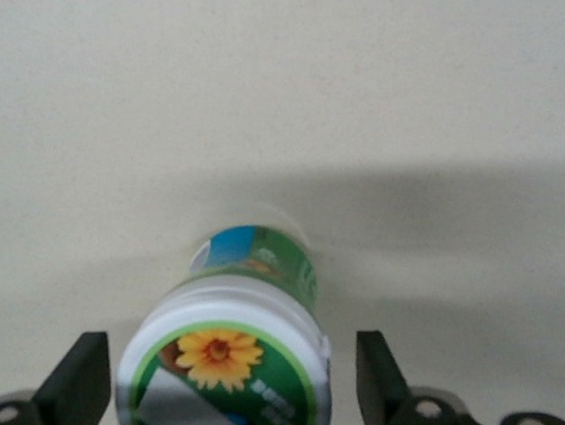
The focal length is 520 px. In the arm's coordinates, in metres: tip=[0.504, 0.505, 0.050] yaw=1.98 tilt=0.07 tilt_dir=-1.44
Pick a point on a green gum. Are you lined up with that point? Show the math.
Green gum: pixel (229, 379)
Spot straight below the gripper: (234, 343)
Error right in the image ≈ 0.004 m
Error up in the image ≈ 0.006 m, ignoring height (the point only appears below the landing spot because of the viewpoint)
Image right, in the arm's axes = (cos(yaw), sin(yaw)) = (cos(1.98), sin(1.98)) = (-0.398, 0.917)
Image up, in the arm's axes = (-sin(yaw), cos(yaw)) = (-0.917, -0.398)
Move = error right × image right + error up × image up = 0.004 × (-0.398, 0.917) + 0.006 × (-0.917, -0.398) = (-0.007, 0.001) m
Goal = tip + move = (0.504, 0.505) + (-0.007, 0.001) = (0.497, 0.506) m
Distance to move = √((-0.007)² + 0.001²) = 0.007 m
Lined up (within 0.02 m)? 0.007 < 0.02, so yes
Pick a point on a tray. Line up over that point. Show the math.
Tray: pixel (31, 84)
Spot straight below the gripper: (234, 343)
Error right in the image ≈ -0.086 m
Error up in the image ≈ 0.081 m
Image right, in the arm's axes = (cos(yaw), sin(yaw)) = (cos(1.98), sin(1.98)) = (-0.398, 0.917)
Image up, in the arm's axes = (-sin(yaw), cos(yaw)) = (-0.917, -0.398)
Move = error right × image right + error up × image up = -0.086 × (-0.398, 0.917) + 0.081 × (-0.917, -0.398) = (-0.040, -0.111) m
Goal = tip + move = (0.504, 0.505) + (-0.040, -0.111) = (0.464, 0.394) m
Distance to move = √((-0.040)² + (-0.111)²) = 0.118 m
Lined up already (within 0.02 m)? 0.118 ≥ 0.02, so no
